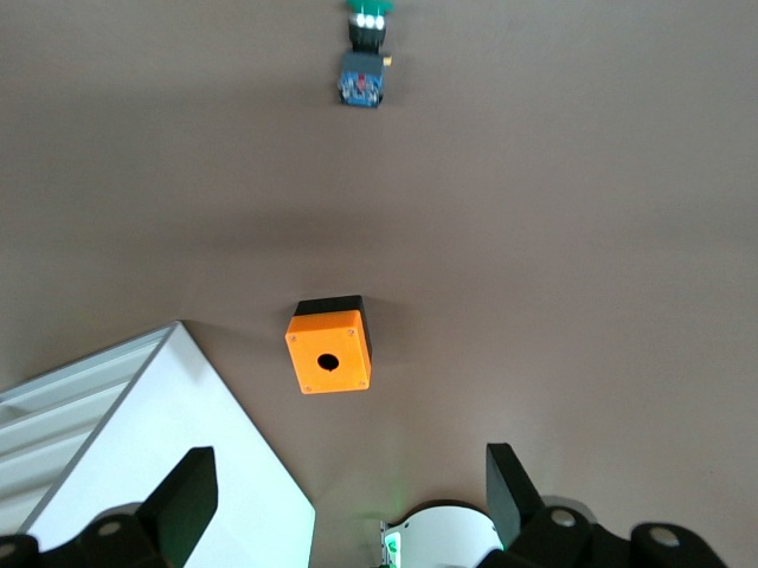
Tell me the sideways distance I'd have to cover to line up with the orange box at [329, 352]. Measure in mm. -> left by 38 mm
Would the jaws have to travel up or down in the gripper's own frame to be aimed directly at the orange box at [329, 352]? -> down
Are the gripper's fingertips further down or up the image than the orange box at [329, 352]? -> down
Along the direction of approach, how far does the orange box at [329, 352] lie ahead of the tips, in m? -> ~0.288 m
